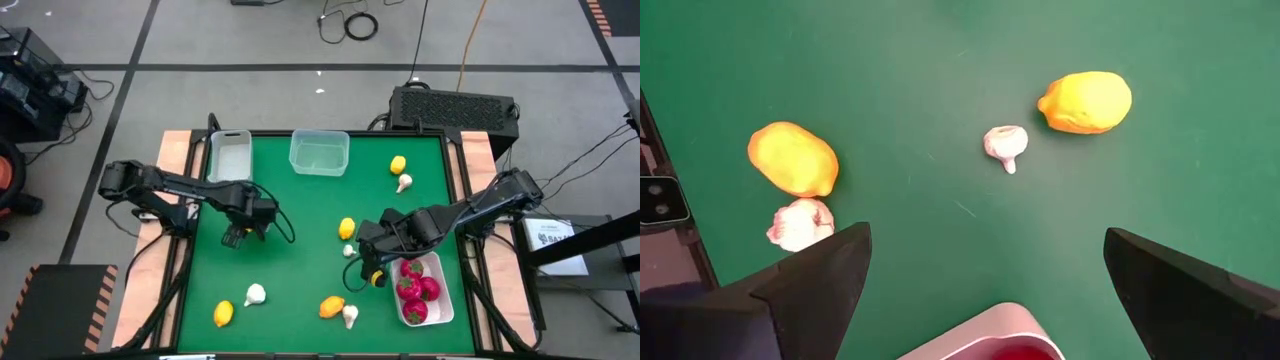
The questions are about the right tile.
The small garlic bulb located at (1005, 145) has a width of 1.2 inches.
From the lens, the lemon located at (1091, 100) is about 9.4 inches away.
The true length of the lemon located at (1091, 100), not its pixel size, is 2.8 inches.
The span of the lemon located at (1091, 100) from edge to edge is 1.8 inches.
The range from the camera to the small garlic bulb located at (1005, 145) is 10.1 inches.
